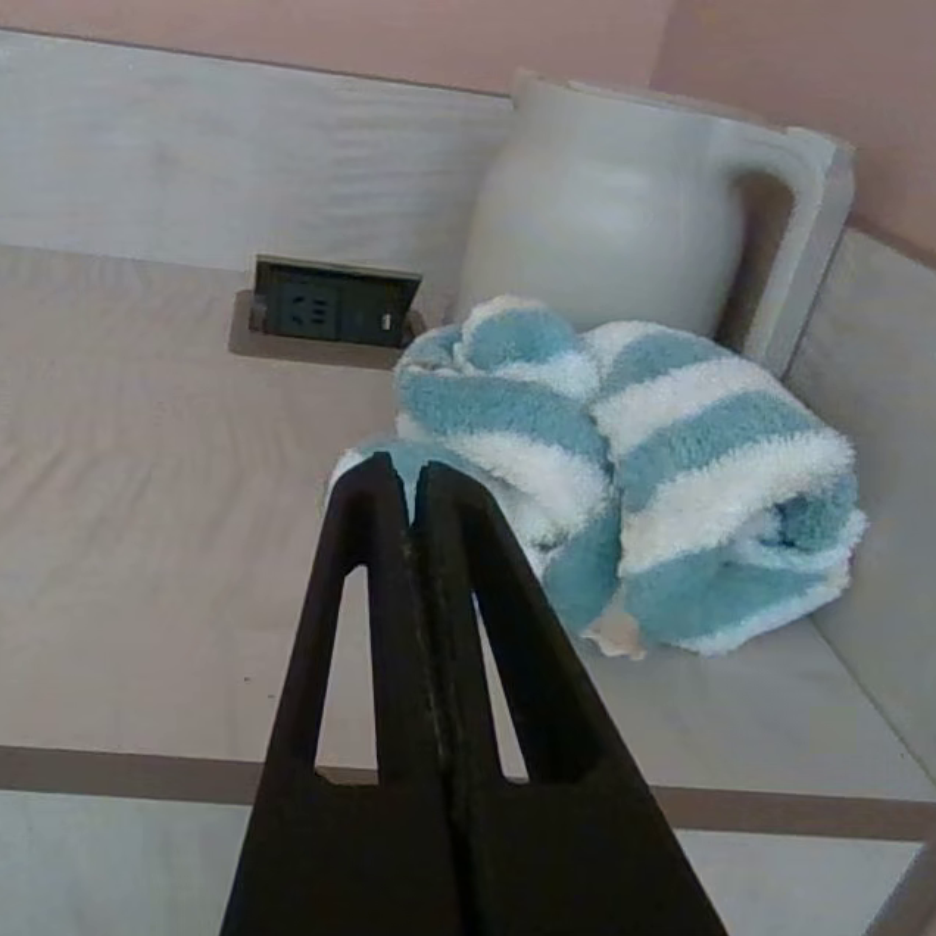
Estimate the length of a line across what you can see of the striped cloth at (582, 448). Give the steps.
Real size ~ 21.8 cm
Opposite edges: (412, 344), (831, 601)
Size in the image = sqrt((831 - 412)**2 + (601 - 344)**2) = 492 px
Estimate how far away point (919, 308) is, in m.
0.374
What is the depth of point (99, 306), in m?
0.664
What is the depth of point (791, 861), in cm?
34.8
